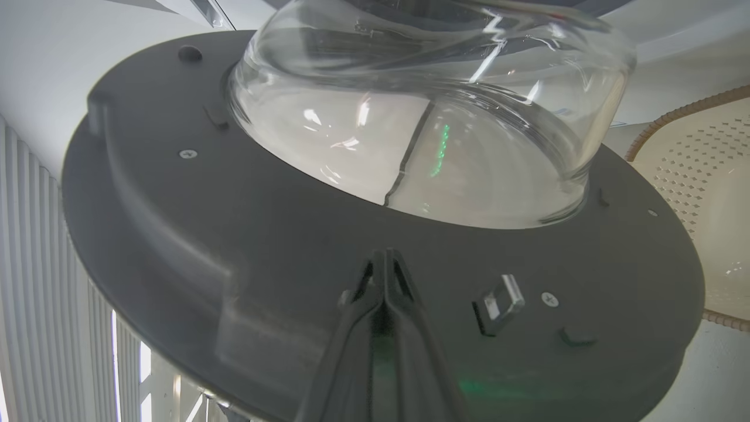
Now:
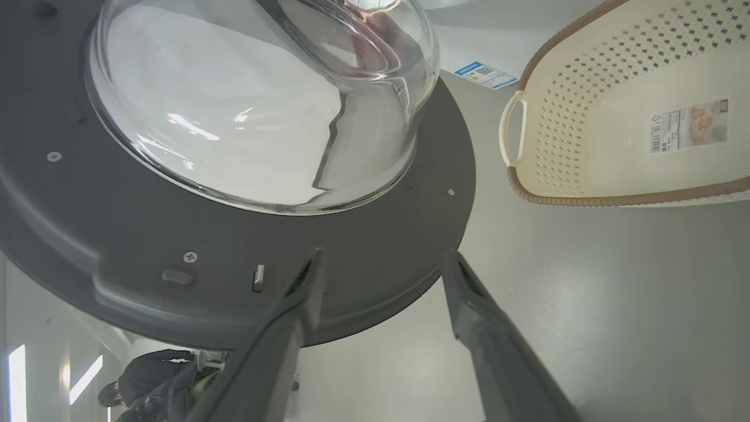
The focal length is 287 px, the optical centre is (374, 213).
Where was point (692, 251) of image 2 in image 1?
out of view
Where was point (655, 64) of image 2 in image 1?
out of view
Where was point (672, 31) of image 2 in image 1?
out of view
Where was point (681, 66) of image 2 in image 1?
out of view
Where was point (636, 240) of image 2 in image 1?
out of view
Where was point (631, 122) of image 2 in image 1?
out of view
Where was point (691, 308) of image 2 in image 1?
out of view
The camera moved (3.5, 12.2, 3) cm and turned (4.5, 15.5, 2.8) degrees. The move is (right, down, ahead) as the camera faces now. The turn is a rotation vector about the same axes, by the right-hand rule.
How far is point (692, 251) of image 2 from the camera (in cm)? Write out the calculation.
Match in image 1: out of view, so can't triangulate
Depth by eye ≈ 32.4 cm
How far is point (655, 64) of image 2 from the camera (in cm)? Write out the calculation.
Match in image 1: out of view, so can't triangulate
Depth by eye ≈ 35.1 cm
